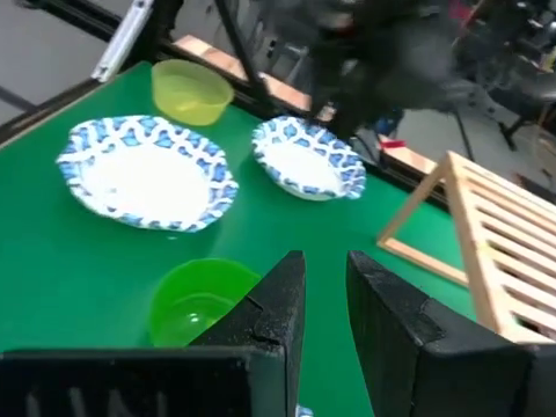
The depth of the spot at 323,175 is 61 centimeters.
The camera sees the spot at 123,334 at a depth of 33 centimeters.
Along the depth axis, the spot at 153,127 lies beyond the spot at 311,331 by 8 centimeters.
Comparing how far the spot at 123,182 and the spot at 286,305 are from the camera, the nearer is the spot at 286,305.
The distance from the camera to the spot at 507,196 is 43 centimeters.
